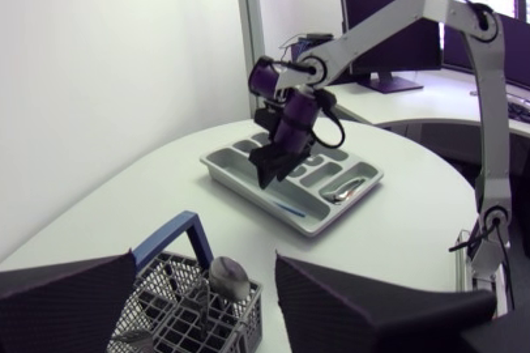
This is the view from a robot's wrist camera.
**Question:** Before I do anything, I need to know how wide the spoon at x=229, y=276 is.
**Answer:** Around 41 mm, I'd say.

**Question:** In this picture, how far from the camera is the spoon at x=229, y=276?
**Answer:** I'd estimate 244 mm.

